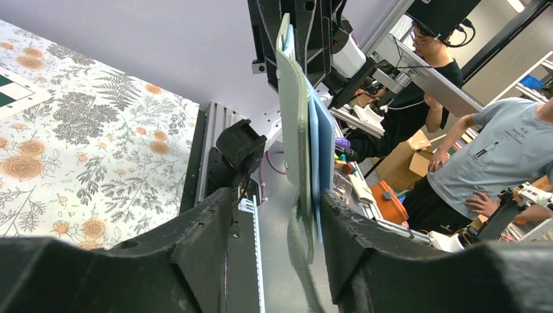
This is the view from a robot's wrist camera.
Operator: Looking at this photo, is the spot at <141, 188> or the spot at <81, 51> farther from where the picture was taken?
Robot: spot at <81, 51>
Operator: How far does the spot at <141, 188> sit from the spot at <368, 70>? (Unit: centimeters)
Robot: 49.3
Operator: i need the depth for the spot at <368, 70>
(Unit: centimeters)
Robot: 57.1
